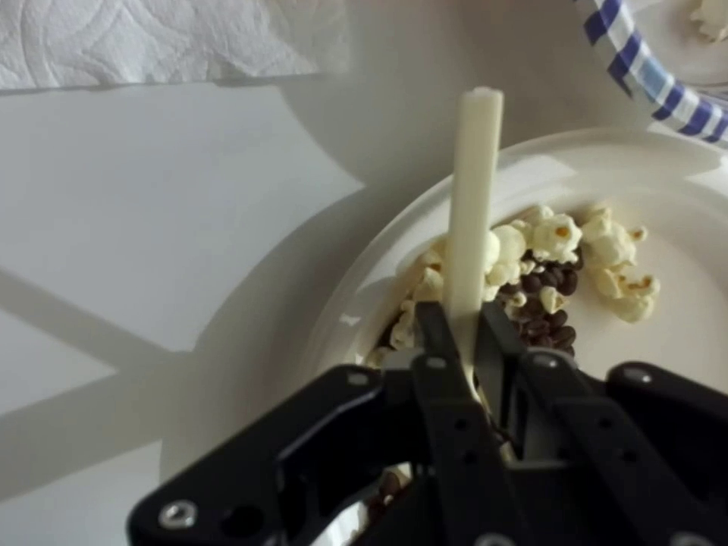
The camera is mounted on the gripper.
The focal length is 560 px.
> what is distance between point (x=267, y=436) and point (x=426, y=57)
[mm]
136 millimetres.
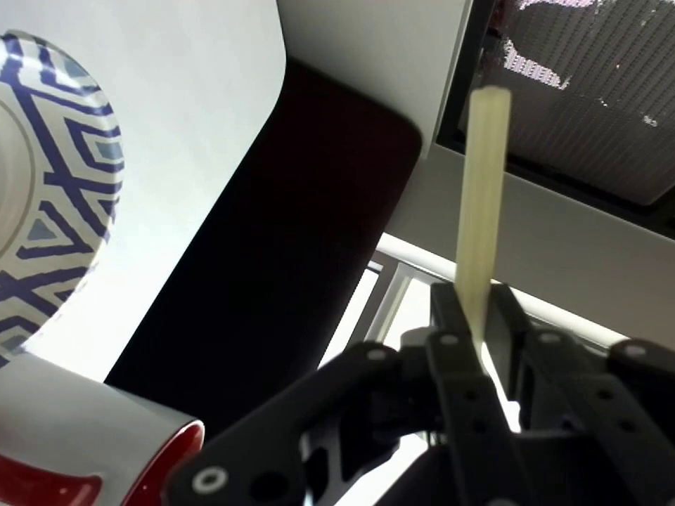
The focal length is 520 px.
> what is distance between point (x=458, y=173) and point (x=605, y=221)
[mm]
344 millimetres.
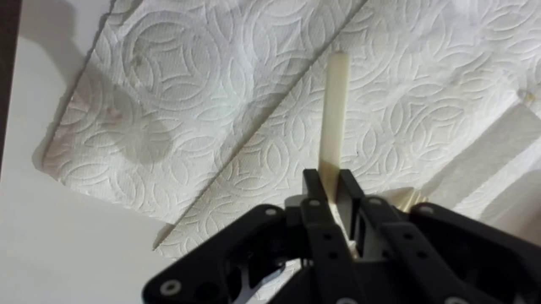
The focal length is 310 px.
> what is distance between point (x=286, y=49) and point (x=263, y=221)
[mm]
121 millimetres.
